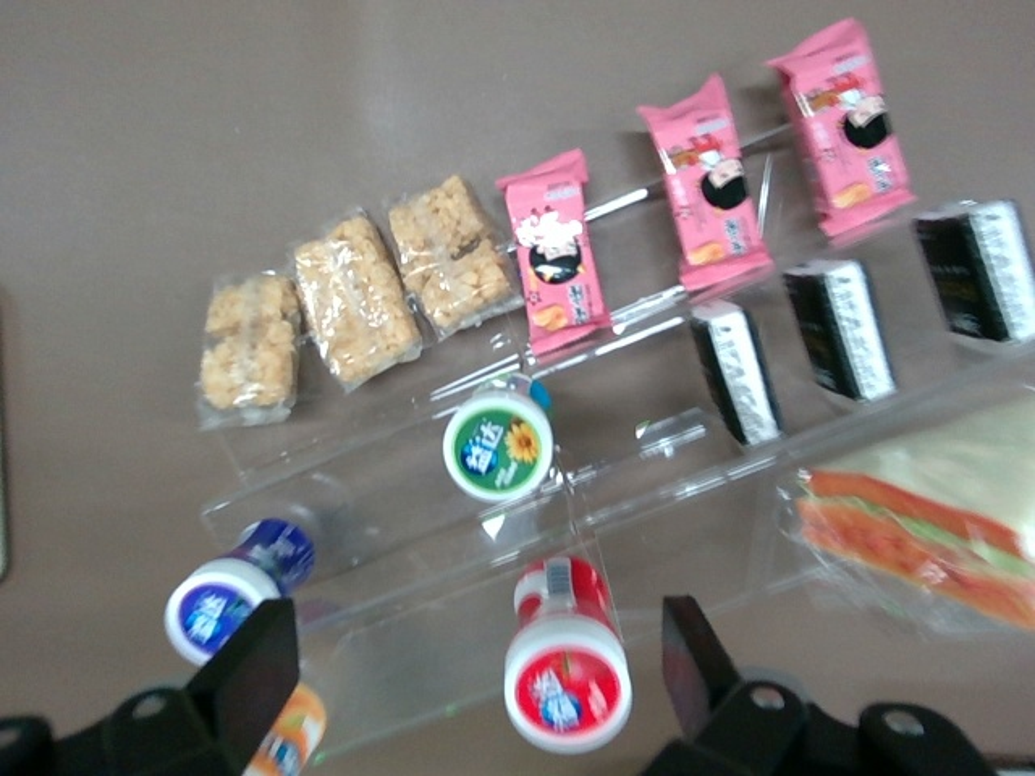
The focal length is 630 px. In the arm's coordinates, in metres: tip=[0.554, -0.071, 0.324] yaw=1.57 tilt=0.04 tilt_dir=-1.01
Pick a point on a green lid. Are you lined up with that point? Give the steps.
Green lid: pixel (498, 448)
Spot straight below the gripper: (518, 447)
Error right in the image ~ -0.010 m
Error up in the image ~ 0.000 m
Image right, in the arm's axes = (cos(yaw), sin(yaw)) = (cos(1.57), sin(1.57)) = (0.001, 1.000)
Image up, in the arm's axes = (-sin(yaw), cos(yaw)) = (-1.000, 0.001)
Move = error right * image right + error up * image up = -0.010 * (0.001, 1.000) + 0.000 * (-1.000, 0.001) = (0.000, -0.010) m
New position = tip + move = (0.554, -0.071) + (0.000, -0.010) = (0.554, -0.081) m
Distance to move = sqrt(0.000**2 + (-0.010)**2) = 0.010 m
Lined up (within 0.02 m)? 0.010 < 0.02, so yes
